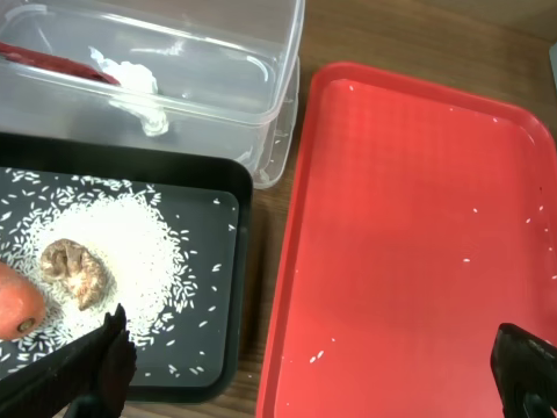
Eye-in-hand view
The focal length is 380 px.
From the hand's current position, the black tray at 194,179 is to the left.
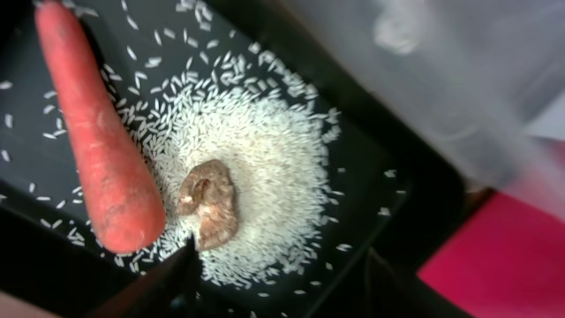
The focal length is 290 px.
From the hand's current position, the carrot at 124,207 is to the left.
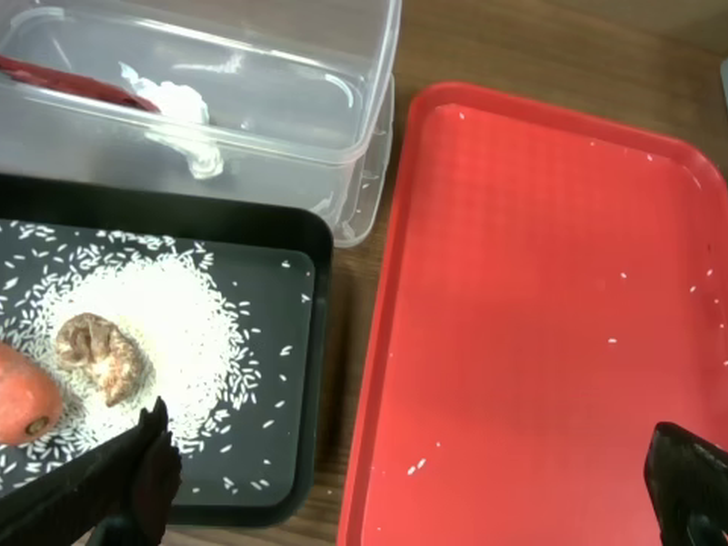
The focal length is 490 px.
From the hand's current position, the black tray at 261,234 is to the left.
